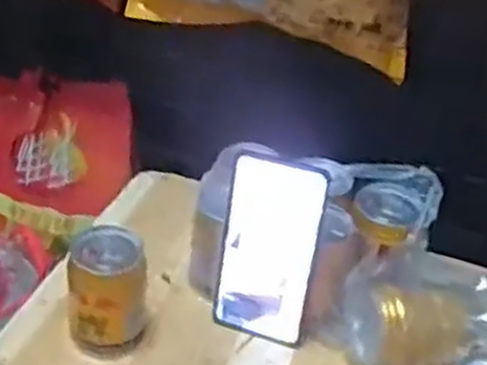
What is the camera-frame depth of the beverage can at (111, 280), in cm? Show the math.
Edge pixels: (107, 224), (107, 352)
Actual size across the view ≈ 10.5 cm
Size in pixels = 352 − 224 = 128 px
Focal length ≈ 830 px
Depth = focal length × actual size / size in pixels = 830 × 10.5 / 128 = 68.1 cm
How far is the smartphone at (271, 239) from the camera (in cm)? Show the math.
Edge pixels: (284, 160), (251, 334)
Actual size across the view ≈ 14.6 cm
Size in pixels = √((284 − 251)² + (334 − 160)²) = 177 px
Depth = focal length × actual size / size in pixels = 830 × 14.6 / 177 = 68.5 cm
